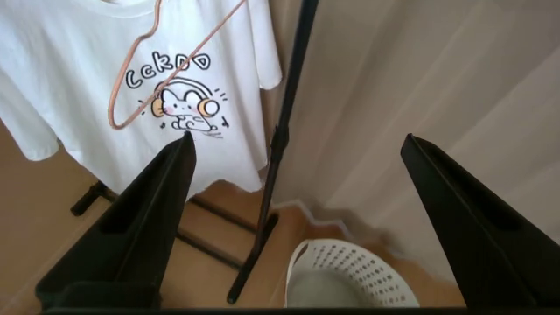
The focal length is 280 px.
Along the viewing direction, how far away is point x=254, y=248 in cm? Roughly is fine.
~108cm
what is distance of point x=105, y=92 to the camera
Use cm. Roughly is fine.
~54cm
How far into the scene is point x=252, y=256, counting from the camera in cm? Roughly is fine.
~114cm
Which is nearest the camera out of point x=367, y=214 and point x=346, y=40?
point x=346, y=40
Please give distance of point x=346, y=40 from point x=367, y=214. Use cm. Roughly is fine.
~71cm
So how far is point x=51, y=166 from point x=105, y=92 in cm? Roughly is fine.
~104cm
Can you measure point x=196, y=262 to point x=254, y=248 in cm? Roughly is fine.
~26cm
